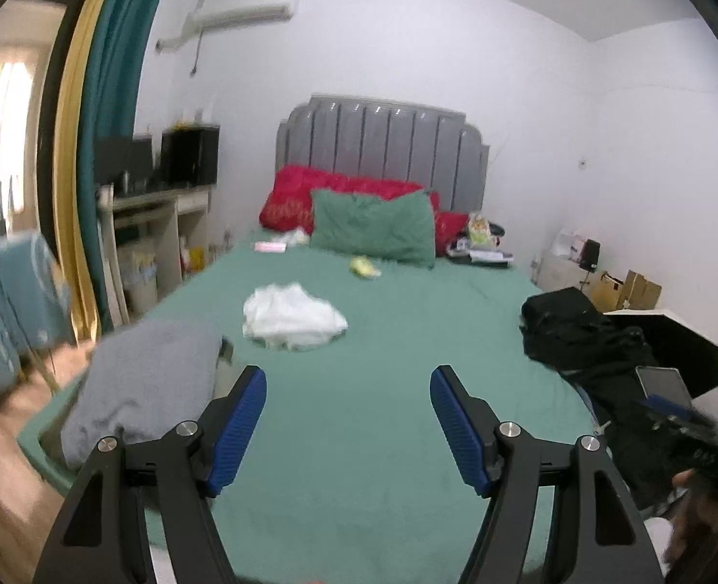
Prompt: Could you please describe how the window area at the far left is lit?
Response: It is very bright, with light coming in and washing out the detail there.

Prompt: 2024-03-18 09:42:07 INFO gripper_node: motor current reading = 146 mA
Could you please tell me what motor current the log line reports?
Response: The log line reports a motor current of 146 mA.

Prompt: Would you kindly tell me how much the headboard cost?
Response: I'm sorry, but the photo can't show what the headboard cost.

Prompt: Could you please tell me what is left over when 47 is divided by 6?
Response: A remainder of 5.

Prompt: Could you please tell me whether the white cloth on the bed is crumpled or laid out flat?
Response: It is crumpled.

Prompt: Find which of the crumpled white garment at pixel (x=294, y=315) and the folded grey garment at pixel (x=144, y=381) lies farther from the camera.
Response: the crumpled white garment

Prompt: Estimate depth: the green pillow at pixel (x=376, y=226).
Response: 1.36 m

